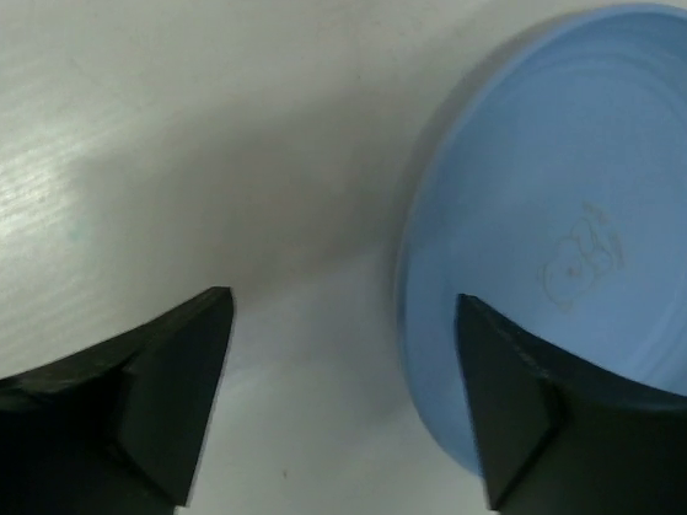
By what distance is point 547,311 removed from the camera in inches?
8.30

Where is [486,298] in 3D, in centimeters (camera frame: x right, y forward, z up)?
(5.9, 19.7, -1.7)

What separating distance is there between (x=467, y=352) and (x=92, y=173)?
0.392 feet

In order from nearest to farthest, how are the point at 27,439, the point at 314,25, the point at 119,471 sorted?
1. the point at 27,439
2. the point at 119,471
3. the point at 314,25

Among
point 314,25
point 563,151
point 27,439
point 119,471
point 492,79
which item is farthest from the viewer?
point 563,151

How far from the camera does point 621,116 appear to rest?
19.7 cm

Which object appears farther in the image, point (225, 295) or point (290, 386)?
point (290, 386)

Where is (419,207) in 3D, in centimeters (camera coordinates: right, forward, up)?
(2.8, 17.4, 1.8)

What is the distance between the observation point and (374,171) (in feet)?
0.56

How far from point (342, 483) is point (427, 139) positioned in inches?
5.60

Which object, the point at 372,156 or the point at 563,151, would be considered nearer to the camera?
the point at 372,156

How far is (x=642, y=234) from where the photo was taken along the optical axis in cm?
21.8

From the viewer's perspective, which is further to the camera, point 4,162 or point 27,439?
point 4,162

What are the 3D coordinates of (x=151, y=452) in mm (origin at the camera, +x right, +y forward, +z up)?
(-38, 98, -39)

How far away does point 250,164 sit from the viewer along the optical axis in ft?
0.51

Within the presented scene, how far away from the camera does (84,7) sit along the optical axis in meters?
0.13

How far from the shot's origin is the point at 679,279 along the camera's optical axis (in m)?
0.23

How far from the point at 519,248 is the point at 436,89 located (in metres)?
0.07

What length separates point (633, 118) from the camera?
19.9 centimetres

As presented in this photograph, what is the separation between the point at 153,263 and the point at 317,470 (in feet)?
0.34

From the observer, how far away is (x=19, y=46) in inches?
5.12

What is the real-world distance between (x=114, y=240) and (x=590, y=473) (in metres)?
0.14

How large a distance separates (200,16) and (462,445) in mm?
181
